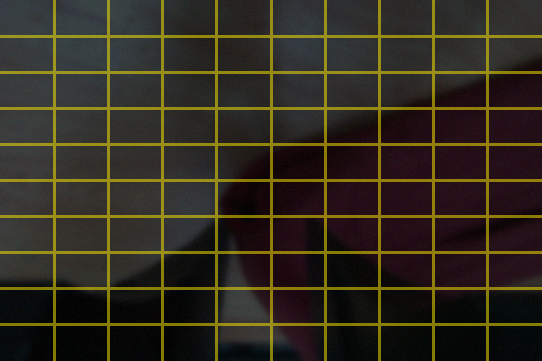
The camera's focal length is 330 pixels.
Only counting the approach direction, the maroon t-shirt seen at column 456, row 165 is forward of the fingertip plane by 4.7 cm.
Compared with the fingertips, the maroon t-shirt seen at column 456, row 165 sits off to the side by 10.8 cm right.
